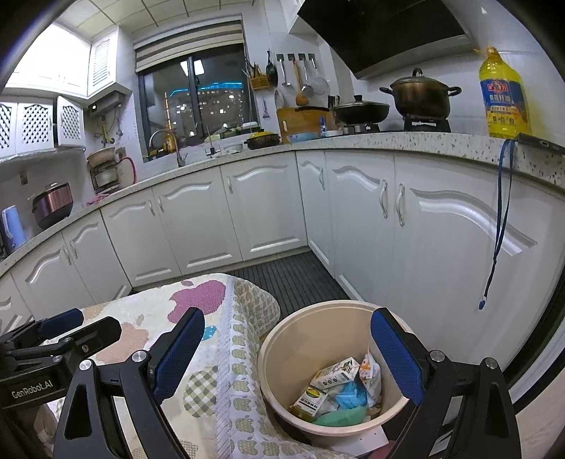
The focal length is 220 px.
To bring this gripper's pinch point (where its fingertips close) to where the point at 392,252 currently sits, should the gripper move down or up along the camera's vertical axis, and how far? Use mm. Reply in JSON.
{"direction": "up", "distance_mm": 33}

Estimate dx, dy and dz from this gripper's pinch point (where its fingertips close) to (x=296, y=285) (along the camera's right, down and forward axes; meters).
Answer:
(0.069, 0.158, 1.108)

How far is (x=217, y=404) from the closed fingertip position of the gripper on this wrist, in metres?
0.172

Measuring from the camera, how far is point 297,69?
1.212m

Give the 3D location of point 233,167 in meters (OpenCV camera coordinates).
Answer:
(-0.298, -0.502, 1.213)

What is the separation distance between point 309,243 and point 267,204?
0.389m

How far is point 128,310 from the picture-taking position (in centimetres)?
37.4

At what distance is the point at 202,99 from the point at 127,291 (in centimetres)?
172.6

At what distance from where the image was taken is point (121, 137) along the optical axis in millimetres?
1326

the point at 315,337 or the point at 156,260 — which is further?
the point at 156,260

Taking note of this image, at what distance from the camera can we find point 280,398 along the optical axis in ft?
1.159

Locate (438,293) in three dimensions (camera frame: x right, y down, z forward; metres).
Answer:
(0.356, 0.097, 0.402)

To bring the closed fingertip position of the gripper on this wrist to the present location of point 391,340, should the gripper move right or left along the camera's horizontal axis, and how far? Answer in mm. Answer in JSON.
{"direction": "right", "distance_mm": 47}

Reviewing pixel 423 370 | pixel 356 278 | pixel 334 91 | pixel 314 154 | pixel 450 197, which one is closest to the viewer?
pixel 423 370

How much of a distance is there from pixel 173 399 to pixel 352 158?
2.475ft

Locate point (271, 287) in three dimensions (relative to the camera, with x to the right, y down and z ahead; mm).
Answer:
(-72, 211, 1253)

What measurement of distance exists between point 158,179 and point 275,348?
4.013 feet

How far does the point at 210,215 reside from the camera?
1303mm

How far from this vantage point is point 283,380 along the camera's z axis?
385mm

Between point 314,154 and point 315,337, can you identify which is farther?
point 314,154

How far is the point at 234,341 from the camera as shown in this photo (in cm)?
28.8

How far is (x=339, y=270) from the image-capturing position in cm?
104.1

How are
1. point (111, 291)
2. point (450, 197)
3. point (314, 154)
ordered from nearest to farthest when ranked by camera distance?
point (450, 197) → point (314, 154) → point (111, 291)

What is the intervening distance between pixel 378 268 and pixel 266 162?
3.039ft

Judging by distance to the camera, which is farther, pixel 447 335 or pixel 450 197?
pixel 447 335

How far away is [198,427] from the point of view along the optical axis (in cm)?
16.8

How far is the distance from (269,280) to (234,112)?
4.855ft
